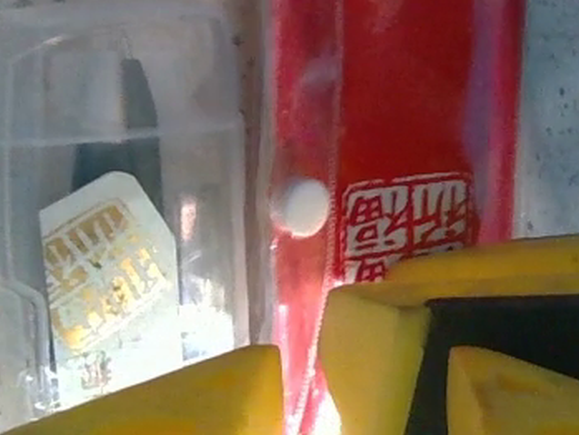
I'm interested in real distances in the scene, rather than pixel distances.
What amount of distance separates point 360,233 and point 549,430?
8.5cm

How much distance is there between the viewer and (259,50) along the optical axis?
0.14 meters

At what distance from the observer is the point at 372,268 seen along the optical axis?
156mm

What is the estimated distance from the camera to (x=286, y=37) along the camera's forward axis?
0.13 meters

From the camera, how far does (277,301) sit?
0.15m

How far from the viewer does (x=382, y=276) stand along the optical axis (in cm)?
15.8

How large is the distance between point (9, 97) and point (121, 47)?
2.2 centimetres

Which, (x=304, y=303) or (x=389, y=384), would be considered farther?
(x=304, y=303)

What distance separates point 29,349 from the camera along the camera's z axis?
13.5cm

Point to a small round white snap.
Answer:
(302,205)

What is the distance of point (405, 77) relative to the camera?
0.15 meters

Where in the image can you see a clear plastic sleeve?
(405, 30)

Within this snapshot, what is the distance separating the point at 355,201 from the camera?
0.15m

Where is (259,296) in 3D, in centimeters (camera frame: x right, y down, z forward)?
(-0.6, 1.8, 15.2)

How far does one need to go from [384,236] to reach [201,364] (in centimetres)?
7.7

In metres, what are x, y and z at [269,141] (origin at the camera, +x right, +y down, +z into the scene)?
(-0.004, -0.016, 0.139)

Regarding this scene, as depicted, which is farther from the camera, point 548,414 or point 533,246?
point 533,246

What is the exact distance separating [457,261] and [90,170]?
83mm

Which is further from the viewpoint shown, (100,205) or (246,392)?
(100,205)

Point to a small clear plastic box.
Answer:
(115, 180)
